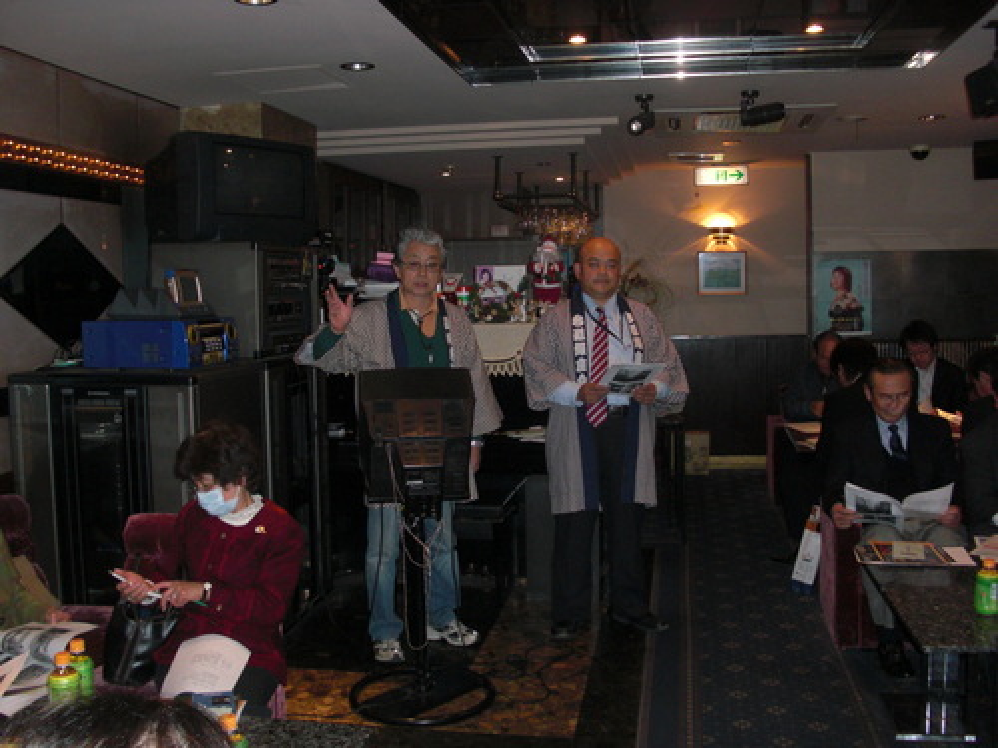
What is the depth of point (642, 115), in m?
5.065
